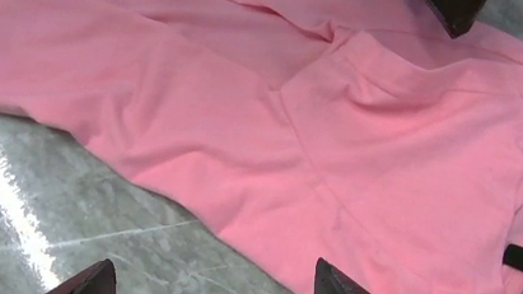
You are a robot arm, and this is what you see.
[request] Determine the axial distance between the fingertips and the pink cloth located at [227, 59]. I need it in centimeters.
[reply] Close to 23.9 cm.
